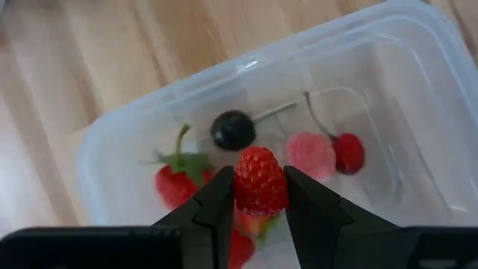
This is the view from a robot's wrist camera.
If the photo is trimmed a little at a time from the bottom, which of the dark cherry located at 233,129 or the bumpy red raspberry gets cut off first?
A: the dark cherry
B: the bumpy red raspberry
B
If this photo were rotated 90 degrees clockwise, would the bumpy red raspberry be below or above the strawberry located at 173,183?
A: below
B: above
A
If a detector's box for the strawberry located at 173,183 landed squarely on the bumpy red raspberry, is the box displaced to the right or left of where it belongs?
A: left
B: right
B
A point one quarter of the way from the dark cherry located at 233,129 toward the small red cherry located at 349,152 lies on which side of the dark cherry located at 233,129, right or left?
A: left
B: right
B
In a y-up frame laid over the photo, is the y component of the offset vector from the dark cherry located at 233,129 toward the strawberry located at 173,183 positive or negative?
A: positive
B: negative
B
Counting pixel columns from the left edge, does the small red cherry located at 349,152 sit in a higher-numbered column than the dark cherry located at 233,129?
A: yes
B: no
A
